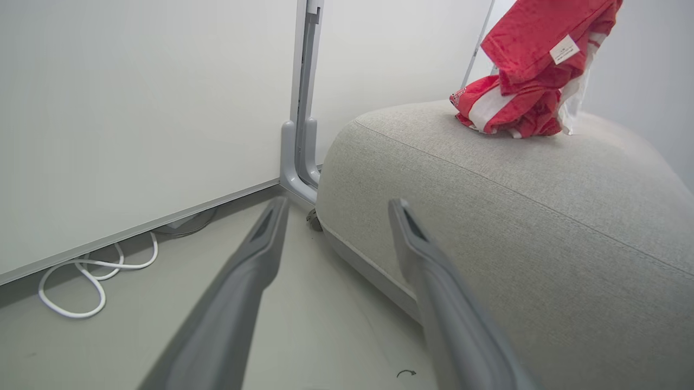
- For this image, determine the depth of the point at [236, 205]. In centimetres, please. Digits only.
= 72.9
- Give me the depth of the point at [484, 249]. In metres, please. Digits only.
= 0.320
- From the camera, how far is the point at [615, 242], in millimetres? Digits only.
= 254
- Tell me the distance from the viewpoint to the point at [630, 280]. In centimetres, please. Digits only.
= 24.0
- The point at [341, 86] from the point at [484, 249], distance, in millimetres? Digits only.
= 602
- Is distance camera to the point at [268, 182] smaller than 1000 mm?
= yes
